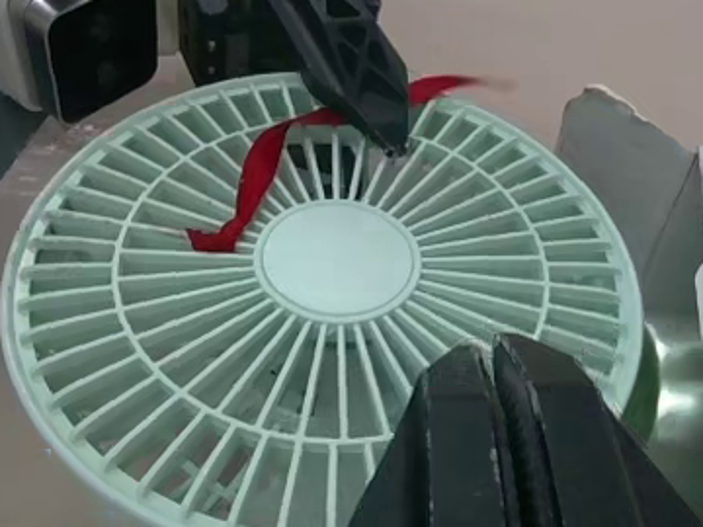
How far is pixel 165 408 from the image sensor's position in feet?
0.447

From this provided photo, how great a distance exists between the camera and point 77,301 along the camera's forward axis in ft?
0.509

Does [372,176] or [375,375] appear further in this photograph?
[372,176]

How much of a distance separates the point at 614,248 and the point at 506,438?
3.80 inches

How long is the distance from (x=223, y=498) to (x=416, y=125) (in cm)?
10.6

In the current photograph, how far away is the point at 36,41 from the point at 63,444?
0.470 ft

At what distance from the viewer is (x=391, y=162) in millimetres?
188

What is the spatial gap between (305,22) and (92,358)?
108 mm

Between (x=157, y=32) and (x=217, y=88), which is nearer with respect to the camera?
(x=217, y=88)

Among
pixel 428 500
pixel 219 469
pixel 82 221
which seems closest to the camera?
pixel 428 500

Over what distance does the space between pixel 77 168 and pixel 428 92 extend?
0.087 meters

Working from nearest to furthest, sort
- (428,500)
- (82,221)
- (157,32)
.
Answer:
1. (428,500)
2. (82,221)
3. (157,32)

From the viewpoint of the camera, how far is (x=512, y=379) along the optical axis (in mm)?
79

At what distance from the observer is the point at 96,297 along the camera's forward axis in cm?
15.7

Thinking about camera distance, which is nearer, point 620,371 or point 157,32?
point 620,371

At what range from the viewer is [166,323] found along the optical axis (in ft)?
0.511

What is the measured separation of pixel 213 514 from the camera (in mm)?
127

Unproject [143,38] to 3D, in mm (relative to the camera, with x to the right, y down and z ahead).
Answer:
(-66, -72, 254)

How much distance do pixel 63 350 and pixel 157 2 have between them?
0.465 feet

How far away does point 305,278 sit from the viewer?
159 mm

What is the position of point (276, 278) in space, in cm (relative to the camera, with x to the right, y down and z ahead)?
(-1.5, 0.3, 15.9)

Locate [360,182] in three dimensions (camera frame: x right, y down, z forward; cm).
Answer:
(0.3, -2.0, 18.8)

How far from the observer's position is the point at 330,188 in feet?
0.622
